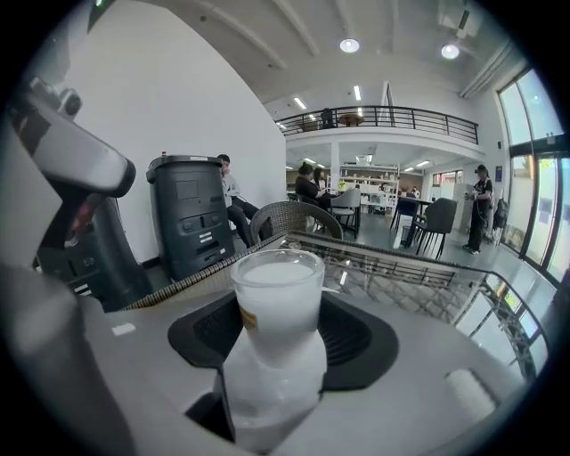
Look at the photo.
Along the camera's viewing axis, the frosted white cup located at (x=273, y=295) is 0.06 m out.
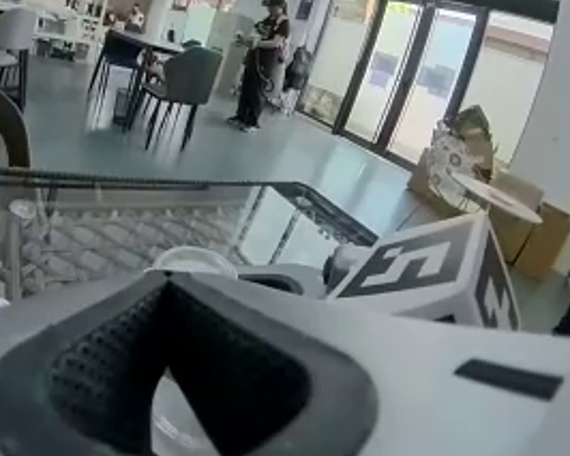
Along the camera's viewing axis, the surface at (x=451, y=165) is 1.93 m out.
